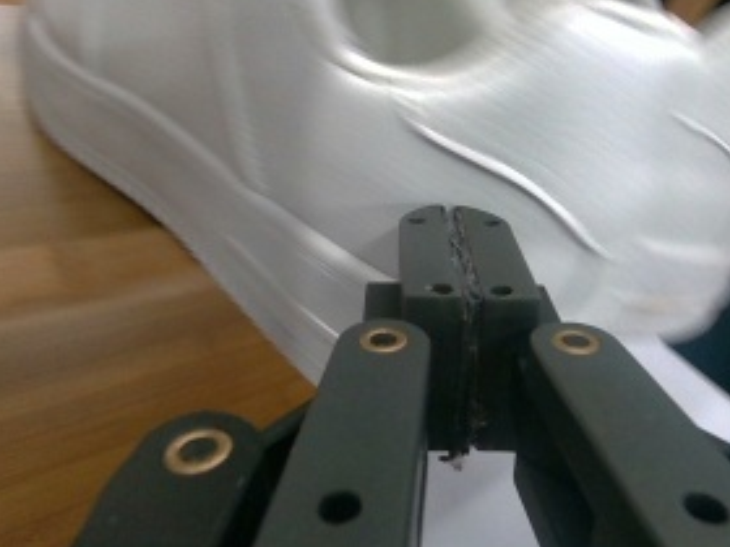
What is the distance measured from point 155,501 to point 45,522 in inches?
10.75

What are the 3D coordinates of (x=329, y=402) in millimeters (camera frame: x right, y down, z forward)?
(-4, 15, 65)

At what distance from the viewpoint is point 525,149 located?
124 mm

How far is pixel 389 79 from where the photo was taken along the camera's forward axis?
11.8cm

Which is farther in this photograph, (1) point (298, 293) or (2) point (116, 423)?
(2) point (116, 423)

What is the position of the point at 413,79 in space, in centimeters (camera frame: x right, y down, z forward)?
(1.0, -4.1, 11.8)

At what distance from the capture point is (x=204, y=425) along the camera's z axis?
65 millimetres

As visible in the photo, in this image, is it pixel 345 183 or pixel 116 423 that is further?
pixel 116 423

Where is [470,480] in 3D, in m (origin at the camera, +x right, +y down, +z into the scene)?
(0.069, 0.134, 0.364)

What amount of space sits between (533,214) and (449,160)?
0.086 feet

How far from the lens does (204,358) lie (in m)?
0.373

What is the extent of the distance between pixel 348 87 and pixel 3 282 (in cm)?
10.0

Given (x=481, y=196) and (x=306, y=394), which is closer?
(x=481, y=196)

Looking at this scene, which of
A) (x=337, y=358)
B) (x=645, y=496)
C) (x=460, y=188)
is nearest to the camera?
(x=645, y=496)

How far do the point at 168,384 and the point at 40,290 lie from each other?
215mm

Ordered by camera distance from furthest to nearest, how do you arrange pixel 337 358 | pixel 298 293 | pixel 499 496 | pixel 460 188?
pixel 499 496
pixel 298 293
pixel 460 188
pixel 337 358

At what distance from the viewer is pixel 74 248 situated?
0.162 meters

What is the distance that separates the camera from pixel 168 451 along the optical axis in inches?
2.41

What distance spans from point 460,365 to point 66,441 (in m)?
0.289

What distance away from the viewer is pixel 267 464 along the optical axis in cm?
6.2

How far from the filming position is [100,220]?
17.5cm

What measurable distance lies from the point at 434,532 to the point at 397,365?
297 mm

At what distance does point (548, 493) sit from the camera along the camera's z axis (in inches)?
2.89
